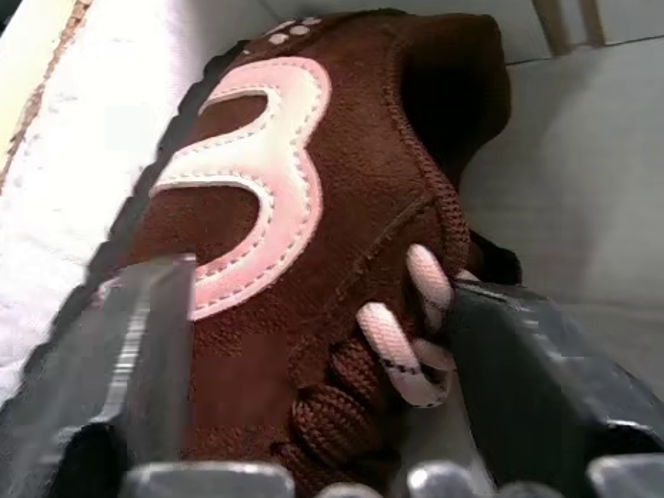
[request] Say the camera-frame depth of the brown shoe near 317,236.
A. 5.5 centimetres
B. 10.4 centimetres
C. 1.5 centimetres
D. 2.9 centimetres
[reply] B
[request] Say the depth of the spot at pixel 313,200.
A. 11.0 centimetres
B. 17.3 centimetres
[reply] A
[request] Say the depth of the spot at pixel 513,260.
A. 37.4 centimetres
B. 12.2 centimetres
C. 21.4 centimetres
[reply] B
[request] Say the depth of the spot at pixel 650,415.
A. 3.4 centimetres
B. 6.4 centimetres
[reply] B
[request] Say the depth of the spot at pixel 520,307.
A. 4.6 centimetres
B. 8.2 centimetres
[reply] B
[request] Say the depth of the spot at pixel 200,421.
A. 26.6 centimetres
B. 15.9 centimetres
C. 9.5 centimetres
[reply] C
